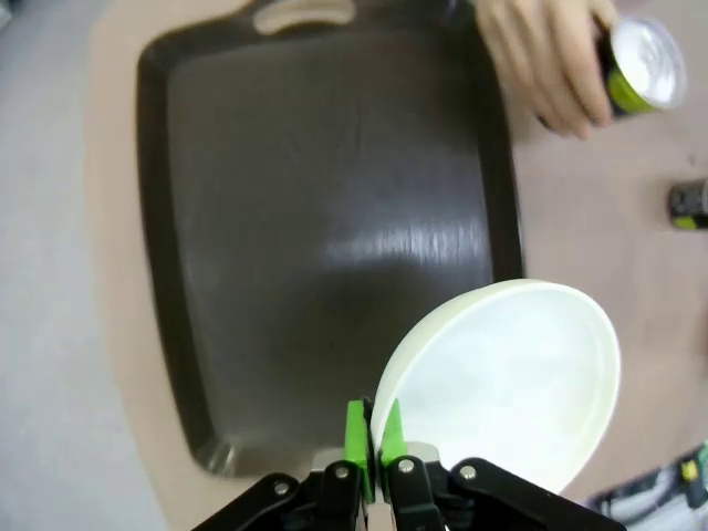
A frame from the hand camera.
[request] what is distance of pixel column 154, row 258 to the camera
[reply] Approximately 295 mm
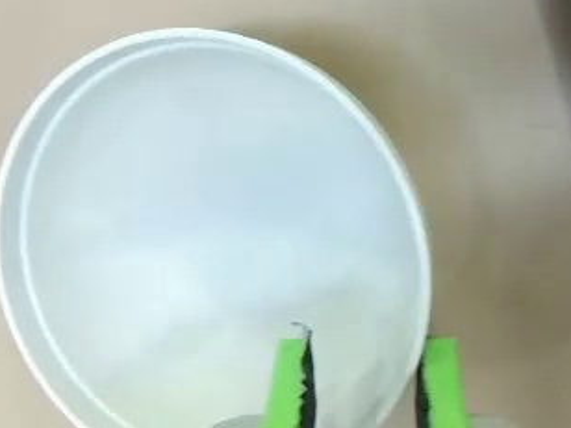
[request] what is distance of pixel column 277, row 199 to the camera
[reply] Approximately 190 mm
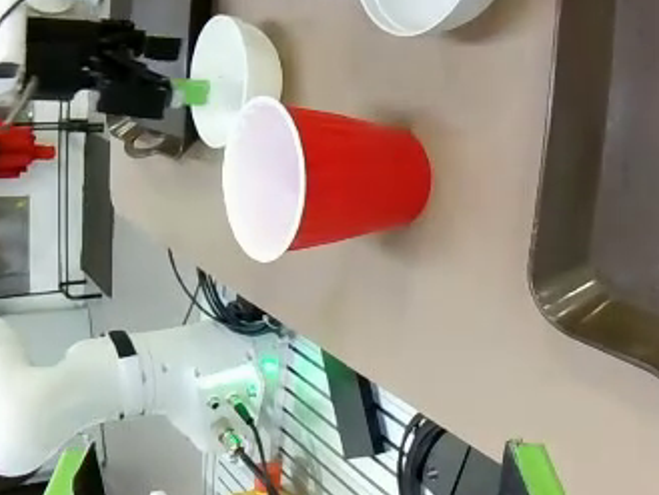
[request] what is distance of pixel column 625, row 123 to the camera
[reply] Approximately 335 mm
